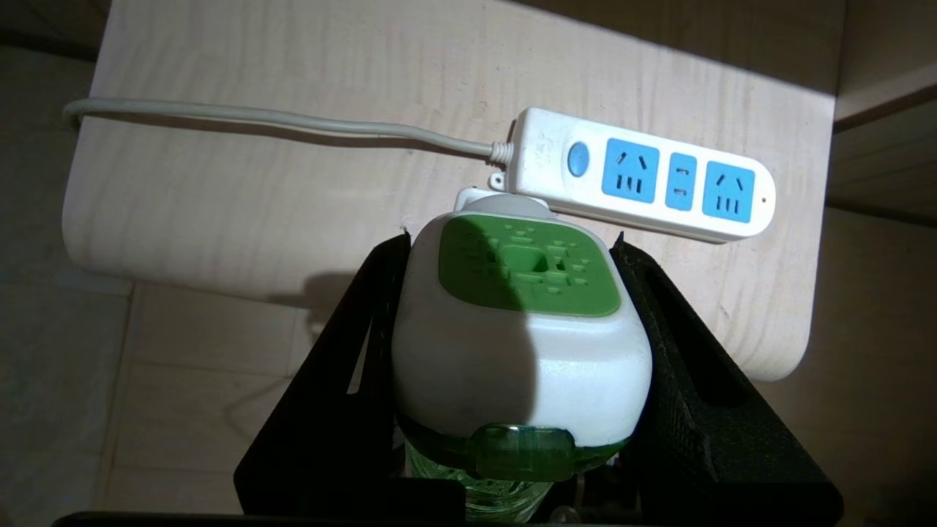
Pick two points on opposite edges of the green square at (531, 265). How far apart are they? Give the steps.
True span ≈ 3.3 cm
Edge pixels: (439, 256), (611, 274)
Span in the image = √((611 - 439)² + (274 - 256)²) = 173 px
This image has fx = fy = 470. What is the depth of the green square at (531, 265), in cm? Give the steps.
Depth = focal length · true span / span in the image = 470 · 3.3 / 173 = 9.0 cm
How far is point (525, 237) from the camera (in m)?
0.094
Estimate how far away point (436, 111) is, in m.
0.280
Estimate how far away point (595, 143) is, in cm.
28.0
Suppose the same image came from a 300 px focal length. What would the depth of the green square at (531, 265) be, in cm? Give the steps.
Depth = focal length · true span / span in the image = 300 · 3.3 / 173 = 5.7 cm
